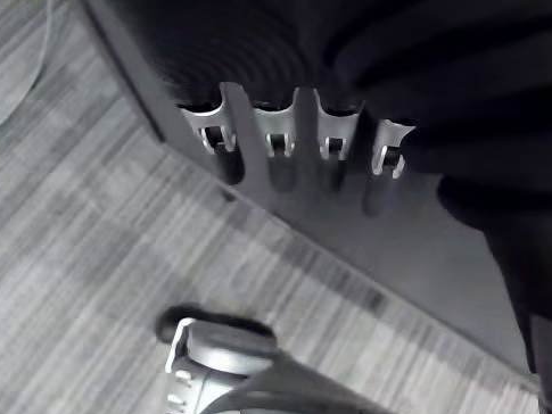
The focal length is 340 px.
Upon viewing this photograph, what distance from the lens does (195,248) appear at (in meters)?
0.58

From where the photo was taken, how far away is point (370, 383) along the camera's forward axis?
573 millimetres

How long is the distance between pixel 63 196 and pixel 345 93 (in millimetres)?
612

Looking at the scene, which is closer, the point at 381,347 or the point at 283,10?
the point at 283,10

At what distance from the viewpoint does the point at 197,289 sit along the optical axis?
0.57 metres

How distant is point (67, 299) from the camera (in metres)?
0.56

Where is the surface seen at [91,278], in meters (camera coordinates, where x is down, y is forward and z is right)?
(0.113, 0.566, -0.287)

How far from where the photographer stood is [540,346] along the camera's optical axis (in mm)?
116

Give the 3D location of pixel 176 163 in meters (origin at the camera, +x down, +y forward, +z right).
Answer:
(-0.071, 0.604, -0.163)

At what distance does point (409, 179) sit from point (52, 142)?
621 millimetres

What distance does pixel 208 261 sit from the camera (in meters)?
0.58

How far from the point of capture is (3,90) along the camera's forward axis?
601mm

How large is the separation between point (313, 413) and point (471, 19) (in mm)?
165

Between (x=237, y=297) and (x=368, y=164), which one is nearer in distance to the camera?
(x=368, y=164)

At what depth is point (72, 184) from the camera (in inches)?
23.01

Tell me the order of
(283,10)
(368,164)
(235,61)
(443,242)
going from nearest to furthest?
(283,10) → (235,61) → (368,164) → (443,242)

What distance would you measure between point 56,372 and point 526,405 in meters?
0.84

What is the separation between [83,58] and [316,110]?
2.058 ft

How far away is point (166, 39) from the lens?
82mm

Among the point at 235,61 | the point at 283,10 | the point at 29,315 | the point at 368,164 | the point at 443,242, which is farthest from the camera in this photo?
the point at 29,315

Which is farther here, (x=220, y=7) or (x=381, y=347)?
(x=381, y=347)

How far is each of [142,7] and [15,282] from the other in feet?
2.06

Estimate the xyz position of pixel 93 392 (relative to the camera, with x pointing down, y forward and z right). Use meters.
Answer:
(0.285, 0.535, -0.277)
